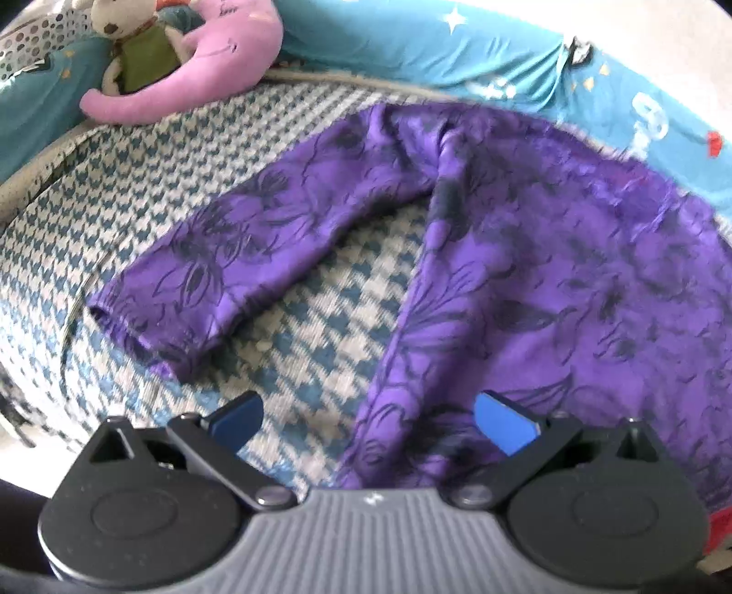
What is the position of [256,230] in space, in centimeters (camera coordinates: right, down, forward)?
(-8.0, -5.7, 21.8)

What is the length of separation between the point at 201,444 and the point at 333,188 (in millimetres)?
219

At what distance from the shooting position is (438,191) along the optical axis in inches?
9.35

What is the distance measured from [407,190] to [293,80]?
0.334 metres

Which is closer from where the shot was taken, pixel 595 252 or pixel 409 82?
pixel 595 252

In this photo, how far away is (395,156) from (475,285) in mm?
170

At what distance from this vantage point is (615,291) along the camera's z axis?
22.2 cm

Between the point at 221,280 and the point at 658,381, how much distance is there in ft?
0.949

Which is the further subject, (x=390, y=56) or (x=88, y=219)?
(x=390, y=56)

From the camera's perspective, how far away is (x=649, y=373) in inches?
6.67

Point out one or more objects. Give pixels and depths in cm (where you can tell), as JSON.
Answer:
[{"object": "blue-and-white checked cover", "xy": [320, 320], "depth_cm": 18.9}, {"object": "small stuffed animal", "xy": [133, 46]}, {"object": "pink plush toy", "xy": [206, 60], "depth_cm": 29.6}, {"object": "purple garment", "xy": [525, 273], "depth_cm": 21.4}]

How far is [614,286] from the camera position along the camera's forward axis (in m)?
0.226

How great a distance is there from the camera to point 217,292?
18.4cm

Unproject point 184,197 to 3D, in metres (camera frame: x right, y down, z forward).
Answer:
(-0.161, -0.098, 0.245)

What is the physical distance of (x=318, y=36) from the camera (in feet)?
1.349

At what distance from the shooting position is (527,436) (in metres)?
0.092

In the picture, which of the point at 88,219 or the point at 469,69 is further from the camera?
the point at 469,69

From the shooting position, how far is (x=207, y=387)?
16.0 cm
